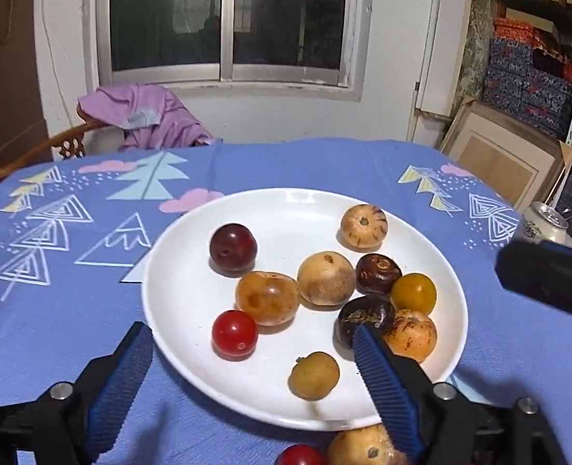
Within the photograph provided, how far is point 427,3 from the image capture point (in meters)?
1.07

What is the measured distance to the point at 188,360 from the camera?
0.569 feet

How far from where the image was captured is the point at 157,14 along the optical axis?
106.7 cm

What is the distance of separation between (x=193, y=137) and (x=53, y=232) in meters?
0.59

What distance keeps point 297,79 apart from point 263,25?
297 mm

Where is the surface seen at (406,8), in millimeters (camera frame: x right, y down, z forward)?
(563, -993, 1092)

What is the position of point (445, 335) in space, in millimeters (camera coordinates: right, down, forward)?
(122, 76, 211)

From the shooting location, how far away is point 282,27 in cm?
120.5

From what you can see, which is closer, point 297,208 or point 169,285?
point 169,285

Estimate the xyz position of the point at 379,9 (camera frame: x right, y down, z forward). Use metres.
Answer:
(0.430, -0.959, 1.097)

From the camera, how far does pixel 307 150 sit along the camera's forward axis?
1.745 ft

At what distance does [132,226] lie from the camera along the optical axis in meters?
0.32

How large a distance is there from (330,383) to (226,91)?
1.27 metres

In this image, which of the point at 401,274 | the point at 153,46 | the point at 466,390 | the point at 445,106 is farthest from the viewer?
the point at 445,106

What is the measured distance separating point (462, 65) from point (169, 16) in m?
1.38

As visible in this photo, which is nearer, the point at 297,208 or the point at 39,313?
the point at 39,313

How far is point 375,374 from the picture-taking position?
94 mm

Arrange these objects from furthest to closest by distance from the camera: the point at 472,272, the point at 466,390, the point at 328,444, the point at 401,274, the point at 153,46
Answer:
1. the point at 153,46
2. the point at 472,272
3. the point at 401,274
4. the point at 466,390
5. the point at 328,444

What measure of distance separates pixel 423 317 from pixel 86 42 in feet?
4.66

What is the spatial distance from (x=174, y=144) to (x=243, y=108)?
484mm

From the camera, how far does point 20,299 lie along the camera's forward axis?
21.5 cm

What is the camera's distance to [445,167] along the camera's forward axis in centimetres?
53.8
